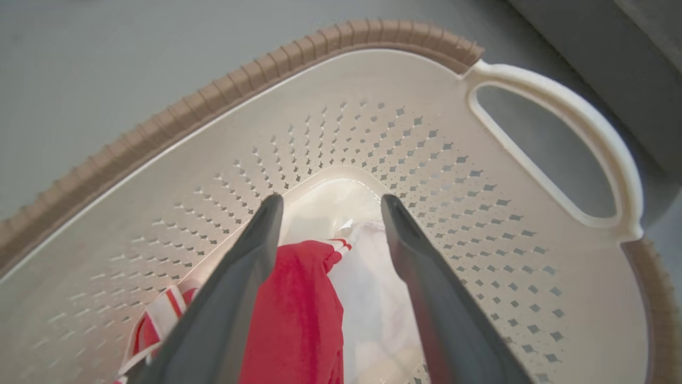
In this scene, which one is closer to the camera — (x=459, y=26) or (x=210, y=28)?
(x=210, y=28)

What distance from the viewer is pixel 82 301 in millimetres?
130

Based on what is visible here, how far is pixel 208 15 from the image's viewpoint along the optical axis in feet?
0.970

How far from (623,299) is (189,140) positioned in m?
0.219

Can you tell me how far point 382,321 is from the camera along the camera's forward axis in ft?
0.757

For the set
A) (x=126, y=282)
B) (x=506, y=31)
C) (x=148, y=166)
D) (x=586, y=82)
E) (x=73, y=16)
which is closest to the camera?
(x=148, y=166)

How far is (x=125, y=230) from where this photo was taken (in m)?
0.127

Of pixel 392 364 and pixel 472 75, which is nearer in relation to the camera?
pixel 472 75

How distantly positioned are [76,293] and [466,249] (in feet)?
0.793

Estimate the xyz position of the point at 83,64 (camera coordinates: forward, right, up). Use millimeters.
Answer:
(260, -272, 127)

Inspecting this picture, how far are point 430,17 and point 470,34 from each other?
5.9 centimetres

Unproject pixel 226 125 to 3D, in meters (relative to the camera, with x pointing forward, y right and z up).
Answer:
(0.127, -0.056, 0.029)

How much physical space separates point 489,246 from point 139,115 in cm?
33.5

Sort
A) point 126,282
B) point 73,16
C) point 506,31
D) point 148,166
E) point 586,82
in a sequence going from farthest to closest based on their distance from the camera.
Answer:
point 506,31, point 586,82, point 73,16, point 126,282, point 148,166

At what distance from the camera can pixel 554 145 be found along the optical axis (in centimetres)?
32.1

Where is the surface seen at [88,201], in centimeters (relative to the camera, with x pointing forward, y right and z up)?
(10.3, -10.4, -0.7)

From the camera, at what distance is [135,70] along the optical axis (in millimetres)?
267

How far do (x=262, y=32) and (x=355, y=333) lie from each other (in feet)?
1.083

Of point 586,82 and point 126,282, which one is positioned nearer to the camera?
point 126,282

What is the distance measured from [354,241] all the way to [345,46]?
0.165 meters

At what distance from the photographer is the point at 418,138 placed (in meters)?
0.171

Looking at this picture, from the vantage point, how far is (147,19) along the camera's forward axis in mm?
283

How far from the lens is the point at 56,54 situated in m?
0.258
